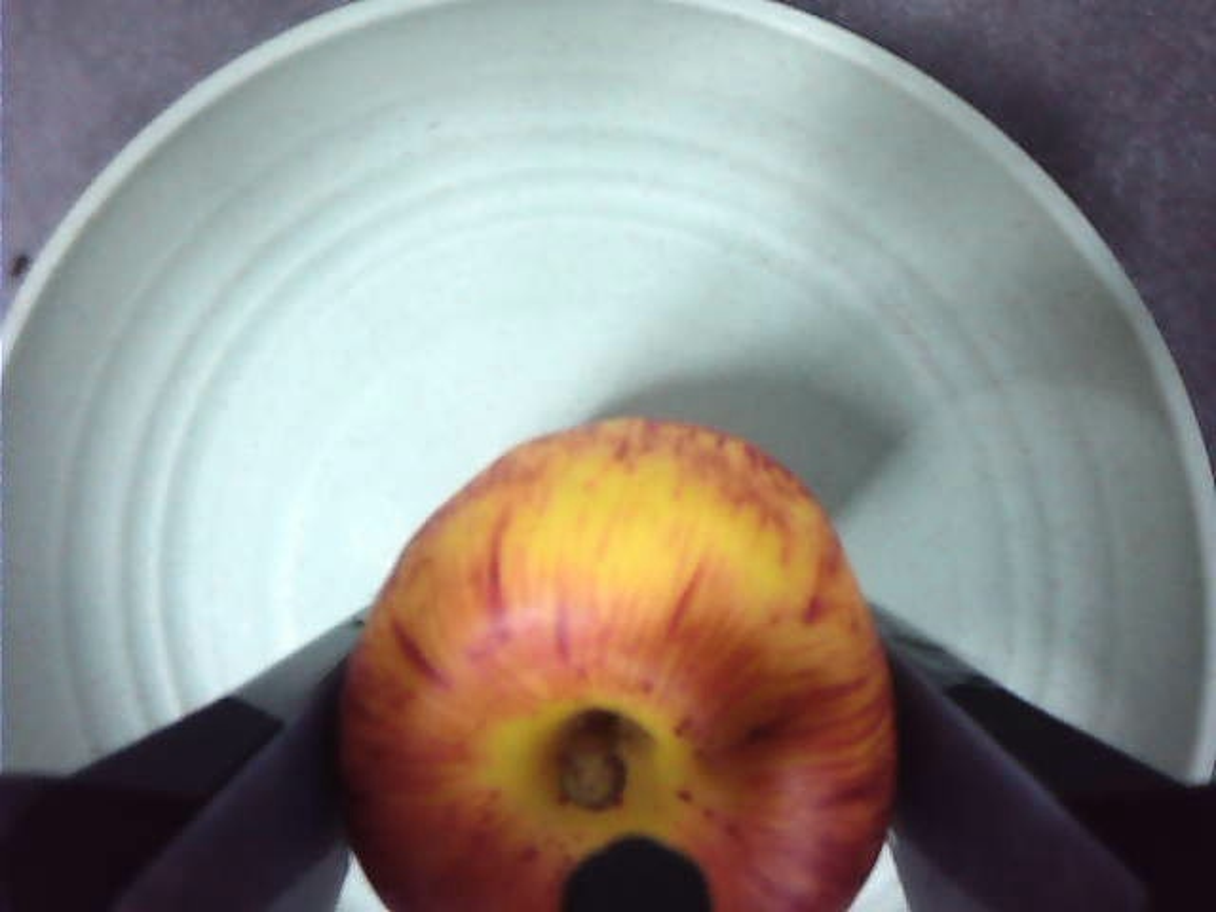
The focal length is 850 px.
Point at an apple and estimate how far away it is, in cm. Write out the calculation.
Pixel: (627, 572)
Endpoints: (350, 665), (886, 665)
Size in pixels = 886 - 350 = 536 px
Real size: about 5.6 cm
Depth = focal length * real size / size in pixels = 850 * 5.6 / 536 = 8.9 cm
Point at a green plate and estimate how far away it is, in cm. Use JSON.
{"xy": [287, 380], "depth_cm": 15.1}
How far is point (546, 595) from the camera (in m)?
0.08
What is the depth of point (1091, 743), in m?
0.08
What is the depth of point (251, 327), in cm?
14.7
